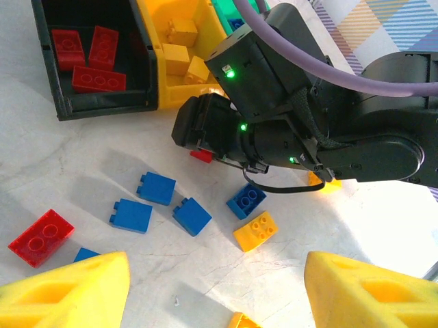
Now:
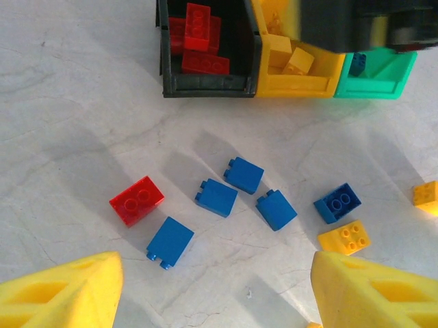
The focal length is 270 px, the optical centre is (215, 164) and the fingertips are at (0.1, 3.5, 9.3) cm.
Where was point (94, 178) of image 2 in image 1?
out of view
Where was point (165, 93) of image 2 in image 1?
[60, 116]
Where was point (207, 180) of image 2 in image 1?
[120, 201]
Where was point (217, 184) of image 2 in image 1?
[130, 202]
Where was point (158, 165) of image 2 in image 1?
[64, 194]
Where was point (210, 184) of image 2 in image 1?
[123, 204]
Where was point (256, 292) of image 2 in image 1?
[183, 298]
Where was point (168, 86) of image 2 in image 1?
[61, 109]
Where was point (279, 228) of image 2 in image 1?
[197, 233]
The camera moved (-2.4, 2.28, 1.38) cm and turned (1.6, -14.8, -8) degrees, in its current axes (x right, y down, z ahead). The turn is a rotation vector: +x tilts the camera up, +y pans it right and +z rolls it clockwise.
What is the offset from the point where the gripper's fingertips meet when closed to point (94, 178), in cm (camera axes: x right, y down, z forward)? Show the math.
Match in image 1: out of view, so can't triangulate
Depth ≈ 30.0 cm
Right of the camera = (x − centre x) × depth ÷ focal length = (94 − 215) × 30.0 ÷ 270 = -13.4 cm
Down from the camera = (y − centre y) × depth ÷ focal length = (178 − 164) × 30.0 ÷ 270 = 1.6 cm
Offset = (right, down, depth) − fingertips = (-13.4, 1.6, 30.0) − (0.1, 3.5, 9.3) = (-13.5, -1.9, 20.7) cm
If I closed now, would that point be between the fingertips? no
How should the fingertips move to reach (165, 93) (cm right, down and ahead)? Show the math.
Match in image 1: (60, 116)
Lens distortion: small
Corrected for the turn = (60, 116) rotated by (-1.6, 14.8, 8) degrees = (149, 114)
Shift in y = 114 − 93 = 21 px
Pixels from centre = 114 − 164 = -50 px
Depth = (focal length × move down − pixels from centre × move ahead) ÷ shift = (270 × 2.28 − (-50) × 1.38) ÷ 21 = (615.6 − (-69)) ÷ 21 = 684.6 ÷ 21 = 32.6 cm
Right of the camera = (x − centre x) × depth ÷ focal length = (165 − 215) × 32.6 ÷ 270 = -6.0 cm
Down from the camera = (y − centre y) × depth ÷ focal length = (93 − 164) × 32.6 ÷ 270 = -8.6 cm
Offset = (right, down, depth) − fingertips = (-6.0, -8.6, 32.6) − (0.1, 3.5, 9.3) = (-6.1, -12.1, 23.3) cm
If I closed now, would that point be between the fingertips? no
